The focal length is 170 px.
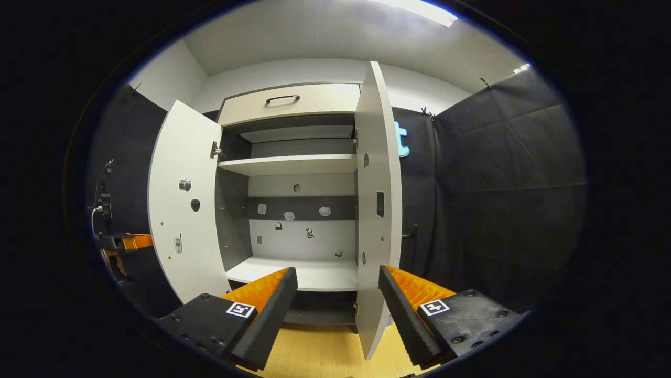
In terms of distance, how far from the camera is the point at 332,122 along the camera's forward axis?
0.802 feet

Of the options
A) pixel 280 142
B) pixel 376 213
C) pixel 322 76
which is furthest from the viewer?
pixel 322 76

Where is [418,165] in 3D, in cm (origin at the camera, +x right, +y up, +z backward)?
(24.9, 9.5, -46.5)

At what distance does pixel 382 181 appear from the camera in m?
0.11

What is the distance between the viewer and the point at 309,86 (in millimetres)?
214

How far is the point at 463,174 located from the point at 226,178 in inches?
21.53

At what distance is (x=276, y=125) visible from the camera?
23.8 cm

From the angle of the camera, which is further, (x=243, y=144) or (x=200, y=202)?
(x=243, y=144)

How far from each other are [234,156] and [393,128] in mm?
274

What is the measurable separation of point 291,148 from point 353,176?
14.5 cm

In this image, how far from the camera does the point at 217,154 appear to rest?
0.650ft

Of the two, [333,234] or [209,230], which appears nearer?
[209,230]

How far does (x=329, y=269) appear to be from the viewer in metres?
0.29

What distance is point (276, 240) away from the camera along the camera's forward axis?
33.0 centimetres

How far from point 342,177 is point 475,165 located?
13.79 inches

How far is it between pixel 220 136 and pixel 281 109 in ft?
0.35

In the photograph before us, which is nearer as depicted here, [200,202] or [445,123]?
[200,202]

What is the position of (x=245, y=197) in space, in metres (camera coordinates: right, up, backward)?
(-0.188, -0.011, -0.312)

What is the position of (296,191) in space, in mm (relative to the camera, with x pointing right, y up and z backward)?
(-82, 4, -338)

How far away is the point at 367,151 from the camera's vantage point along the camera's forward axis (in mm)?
148

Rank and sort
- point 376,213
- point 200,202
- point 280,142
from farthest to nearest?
1. point 280,142
2. point 200,202
3. point 376,213

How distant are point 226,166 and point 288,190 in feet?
0.48

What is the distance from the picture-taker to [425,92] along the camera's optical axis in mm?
617
